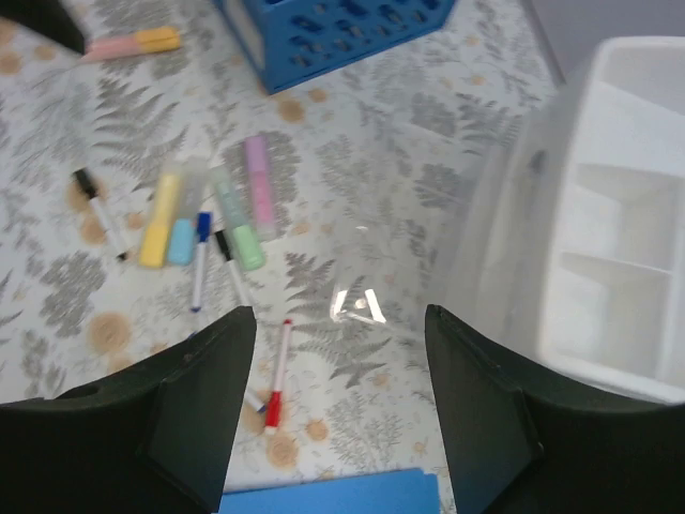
I'd like the distance from the camera to point (559, 368). Report lengths in inches.
Answer: 8.9 inches.
I'd like the distance from the camera to point (3, 396). Report lengths in inches.
Answer: 15.1 inches.
I'd like the distance from the camera to point (470, 338). Report lengths in inches.
Answer: 4.3 inches.
I'd like the distance from the camera to point (651, 277). Report lengths in inches.
Answer: 9.6 inches.
